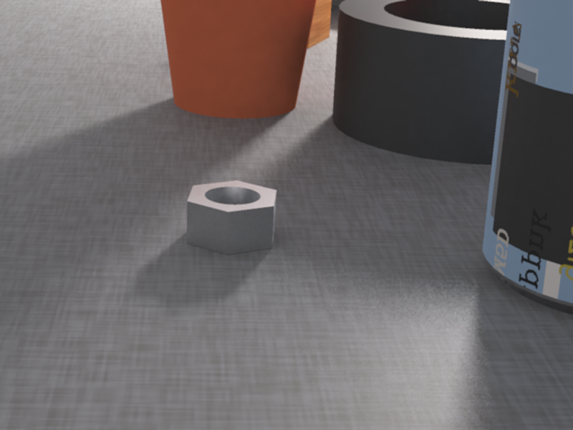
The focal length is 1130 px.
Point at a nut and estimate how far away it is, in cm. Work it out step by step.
Position in the image: (231, 221)
Edges: (186, 217), (274, 218)
Span in the image = √((274 - 186)² + (218 - 217)²) = 88 px
Actual span ≈ 2.6 cm
Depth = focal length × actual span / span in the image = 1130 × 2.6 / 88 = 33.4 cm
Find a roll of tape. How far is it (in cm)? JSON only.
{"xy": [421, 76], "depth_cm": 42.4}
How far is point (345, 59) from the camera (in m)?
0.454
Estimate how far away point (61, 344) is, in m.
0.271
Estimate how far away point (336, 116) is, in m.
0.469
